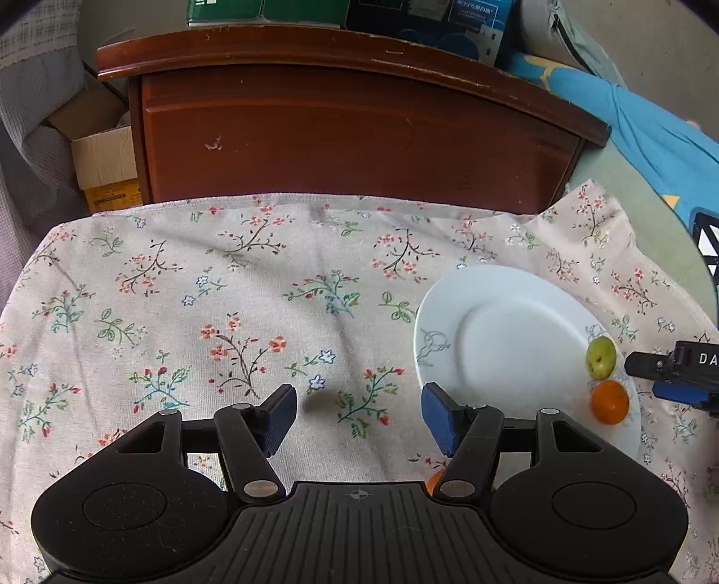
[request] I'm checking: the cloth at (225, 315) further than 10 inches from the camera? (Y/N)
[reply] N
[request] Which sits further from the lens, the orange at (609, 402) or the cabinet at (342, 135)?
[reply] the cabinet
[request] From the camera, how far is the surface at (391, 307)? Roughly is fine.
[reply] about 9 inches
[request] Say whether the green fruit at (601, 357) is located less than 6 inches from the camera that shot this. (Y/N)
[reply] N
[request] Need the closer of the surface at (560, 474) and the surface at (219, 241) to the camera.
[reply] the surface at (560, 474)
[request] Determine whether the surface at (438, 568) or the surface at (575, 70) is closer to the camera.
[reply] the surface at (438, 568)
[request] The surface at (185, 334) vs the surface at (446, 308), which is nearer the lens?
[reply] the surface at (185, 334)
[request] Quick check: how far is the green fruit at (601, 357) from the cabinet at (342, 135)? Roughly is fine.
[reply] about 11 inches
